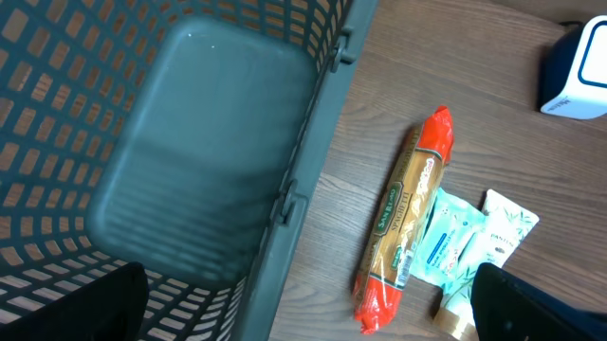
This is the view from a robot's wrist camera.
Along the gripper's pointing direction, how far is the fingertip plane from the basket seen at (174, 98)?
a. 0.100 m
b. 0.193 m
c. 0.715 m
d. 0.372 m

d

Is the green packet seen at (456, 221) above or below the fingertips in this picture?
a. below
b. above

b

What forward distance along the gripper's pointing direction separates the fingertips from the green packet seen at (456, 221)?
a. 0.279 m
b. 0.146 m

a

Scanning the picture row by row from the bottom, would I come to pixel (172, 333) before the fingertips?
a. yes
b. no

a

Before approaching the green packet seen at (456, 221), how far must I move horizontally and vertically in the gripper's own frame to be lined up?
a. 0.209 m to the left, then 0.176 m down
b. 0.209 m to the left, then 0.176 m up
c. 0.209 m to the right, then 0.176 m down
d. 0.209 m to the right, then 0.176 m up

c

